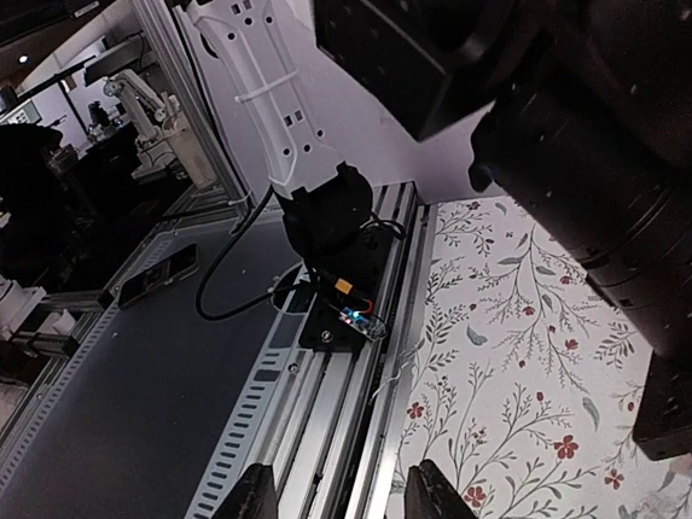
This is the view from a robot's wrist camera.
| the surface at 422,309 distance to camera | 414 mm |
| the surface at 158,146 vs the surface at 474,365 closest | the surface at 474,365 |
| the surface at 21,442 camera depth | 432 mm |
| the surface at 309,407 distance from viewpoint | 363 mm |
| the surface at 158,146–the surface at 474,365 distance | 1116 mm |
